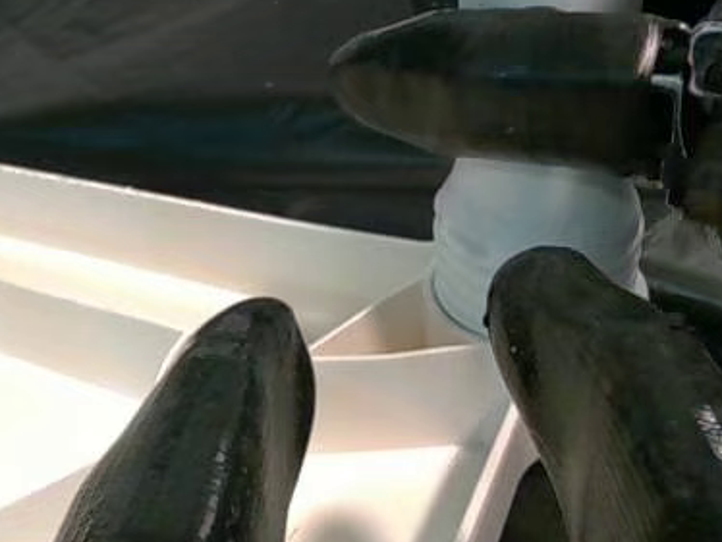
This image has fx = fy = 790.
The range from the camera to point (186, 22) is 38.5 centimetres.
Of point (244, 483) and point (423, 68), the one farther from the camera is point (423, 68).
Point (244, 483) lies at a distance from point (64, 195) of about 20.0 centimetres.
Measured from the camera, point (188, 379) is 7.4 centimetres away.
